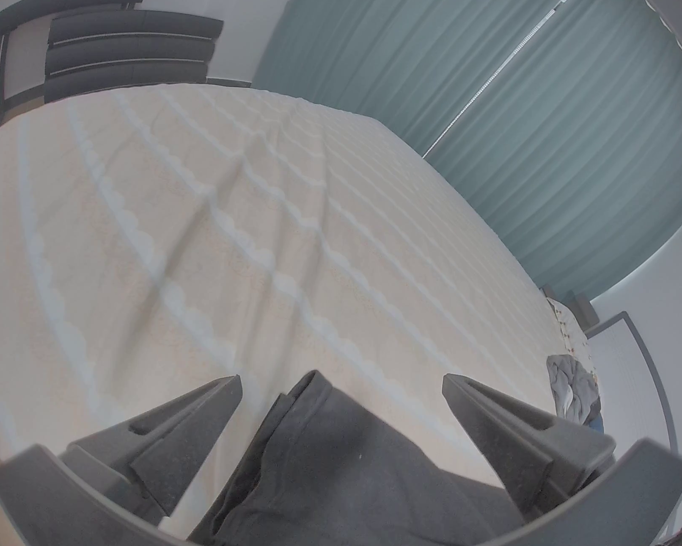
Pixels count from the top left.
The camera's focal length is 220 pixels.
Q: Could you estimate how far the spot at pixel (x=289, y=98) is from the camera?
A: 52 centimetres
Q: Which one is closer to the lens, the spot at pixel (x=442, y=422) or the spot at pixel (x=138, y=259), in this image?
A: the spot at pixel (x=138, y=259)
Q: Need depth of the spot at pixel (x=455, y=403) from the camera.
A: 8 centimetres
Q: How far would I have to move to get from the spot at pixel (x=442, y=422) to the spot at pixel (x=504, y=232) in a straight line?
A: 154 centimetres
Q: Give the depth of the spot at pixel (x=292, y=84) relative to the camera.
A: 148 centimetres
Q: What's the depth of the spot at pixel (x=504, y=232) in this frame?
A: 127 centimetres
